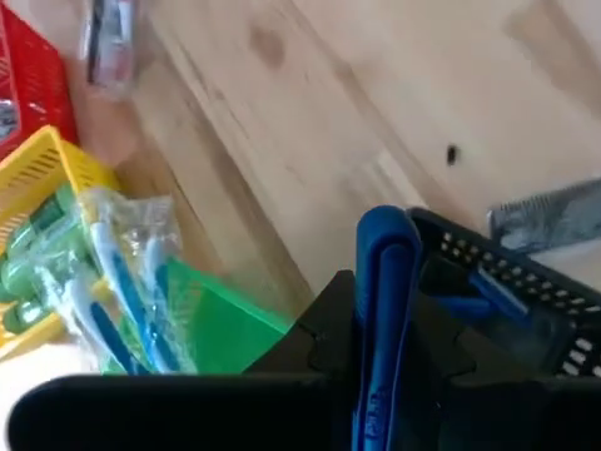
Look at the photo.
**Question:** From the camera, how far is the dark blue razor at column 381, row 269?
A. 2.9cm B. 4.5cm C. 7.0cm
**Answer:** C

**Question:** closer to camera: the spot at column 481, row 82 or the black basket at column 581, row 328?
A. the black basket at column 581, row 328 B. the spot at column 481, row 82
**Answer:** A

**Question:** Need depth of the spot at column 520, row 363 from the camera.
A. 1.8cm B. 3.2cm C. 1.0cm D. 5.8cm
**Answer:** D

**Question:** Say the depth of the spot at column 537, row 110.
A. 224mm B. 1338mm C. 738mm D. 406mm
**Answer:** A

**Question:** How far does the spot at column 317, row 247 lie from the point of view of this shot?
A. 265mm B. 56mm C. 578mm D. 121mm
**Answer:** A

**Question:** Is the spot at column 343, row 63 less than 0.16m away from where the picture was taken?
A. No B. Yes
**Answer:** A

